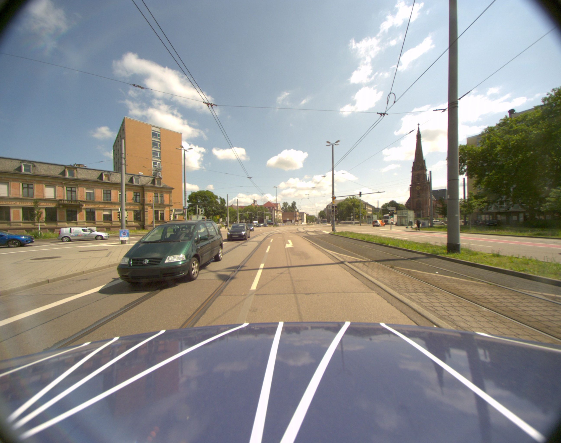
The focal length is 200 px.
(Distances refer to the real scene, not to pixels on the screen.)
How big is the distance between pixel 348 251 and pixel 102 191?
173ft

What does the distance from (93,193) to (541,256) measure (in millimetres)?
60746

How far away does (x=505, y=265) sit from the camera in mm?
6733

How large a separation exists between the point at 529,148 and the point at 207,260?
4423cm

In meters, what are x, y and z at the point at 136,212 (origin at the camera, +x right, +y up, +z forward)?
(-34.13, 2.62, 46.16)

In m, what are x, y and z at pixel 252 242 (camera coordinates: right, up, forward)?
(-2.48, -1.63, 16.84)

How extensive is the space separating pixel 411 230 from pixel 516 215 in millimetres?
32565

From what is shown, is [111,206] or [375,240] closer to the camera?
[375,240]

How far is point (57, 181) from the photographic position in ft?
123

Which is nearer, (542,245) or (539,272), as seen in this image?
(539,272)

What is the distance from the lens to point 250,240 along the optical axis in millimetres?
18546

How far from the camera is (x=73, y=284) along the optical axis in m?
6.04

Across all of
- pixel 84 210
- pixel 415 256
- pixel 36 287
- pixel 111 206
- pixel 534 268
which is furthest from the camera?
pixel 111 206

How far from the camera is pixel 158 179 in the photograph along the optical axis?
49.1m

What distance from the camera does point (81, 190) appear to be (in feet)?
130

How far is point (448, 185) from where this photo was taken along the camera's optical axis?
26.3ft

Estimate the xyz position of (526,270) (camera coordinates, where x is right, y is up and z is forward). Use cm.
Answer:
(757, -143, 608)

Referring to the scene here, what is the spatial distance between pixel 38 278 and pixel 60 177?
4746 centimetres

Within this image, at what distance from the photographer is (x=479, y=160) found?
36151 mm

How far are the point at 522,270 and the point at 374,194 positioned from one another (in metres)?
26.7

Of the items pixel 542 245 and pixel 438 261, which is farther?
pixel 542 245

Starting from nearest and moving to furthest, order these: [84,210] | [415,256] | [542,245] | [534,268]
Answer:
[534,268] < [415,256] < [542,245] < [84,210]

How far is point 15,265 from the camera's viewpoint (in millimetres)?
8344
